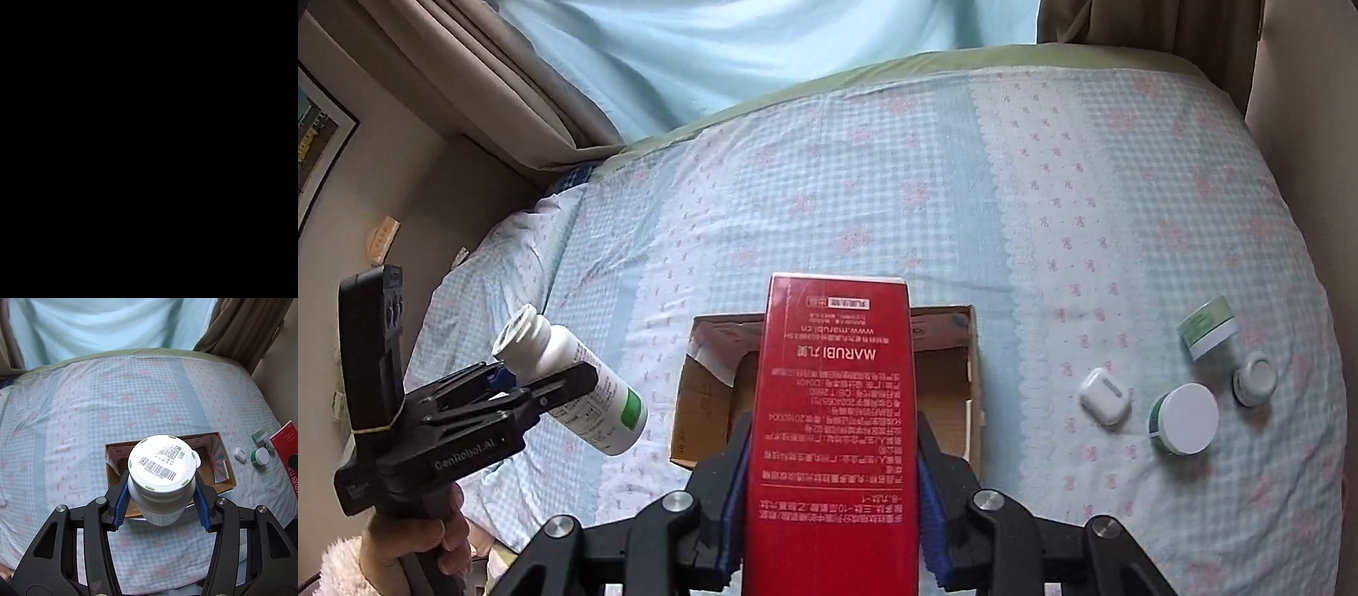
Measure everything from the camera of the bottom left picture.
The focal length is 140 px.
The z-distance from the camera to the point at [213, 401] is 20.9 in.
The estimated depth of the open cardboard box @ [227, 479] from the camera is 13.7 in.
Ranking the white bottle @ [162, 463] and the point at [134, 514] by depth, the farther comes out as the point at [134, 514].
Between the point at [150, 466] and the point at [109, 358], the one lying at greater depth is the point at [109, 358].
